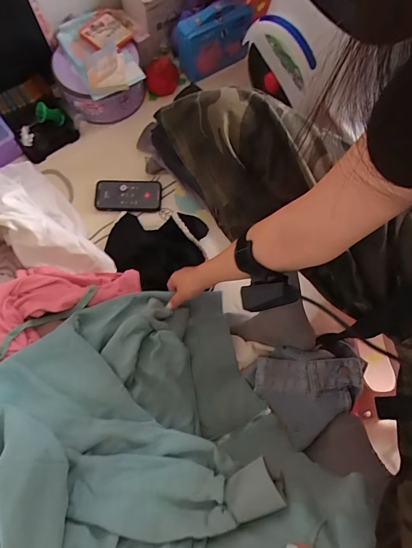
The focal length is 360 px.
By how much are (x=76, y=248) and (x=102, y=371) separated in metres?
0.27

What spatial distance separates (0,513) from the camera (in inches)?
14.91

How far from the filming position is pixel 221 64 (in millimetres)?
899

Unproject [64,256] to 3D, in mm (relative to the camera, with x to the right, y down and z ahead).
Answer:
(-282, -35, 717)

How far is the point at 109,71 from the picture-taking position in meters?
0.77

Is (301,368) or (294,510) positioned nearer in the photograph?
(294,510)

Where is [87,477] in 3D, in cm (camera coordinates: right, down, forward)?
(-15.1, 25.9, 45.7)

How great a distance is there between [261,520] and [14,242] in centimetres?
62.9

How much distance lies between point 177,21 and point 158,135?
28.0 centimetres

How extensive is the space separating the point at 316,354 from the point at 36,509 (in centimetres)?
47.0

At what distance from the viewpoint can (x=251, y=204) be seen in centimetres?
46.3

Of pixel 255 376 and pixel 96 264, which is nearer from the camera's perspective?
pixel 255 376

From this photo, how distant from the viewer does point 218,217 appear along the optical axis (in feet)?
1.70

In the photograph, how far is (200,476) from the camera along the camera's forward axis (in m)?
0.48

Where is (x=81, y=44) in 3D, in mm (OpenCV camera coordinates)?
(-295, -544, 852)

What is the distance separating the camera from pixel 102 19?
84.7 cm

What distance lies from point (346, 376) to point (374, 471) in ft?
0.48

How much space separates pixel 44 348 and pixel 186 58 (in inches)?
28.83

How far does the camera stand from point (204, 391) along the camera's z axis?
61.9cm

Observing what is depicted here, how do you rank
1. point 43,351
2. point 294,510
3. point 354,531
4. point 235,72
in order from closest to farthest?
point 354,531 → point 294,510 → point 43,351 → point 235,72

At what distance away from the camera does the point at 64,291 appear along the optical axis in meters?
0.65

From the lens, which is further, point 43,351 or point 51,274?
point 51,274

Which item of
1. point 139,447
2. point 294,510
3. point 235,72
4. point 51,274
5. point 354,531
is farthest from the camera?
point 235,72
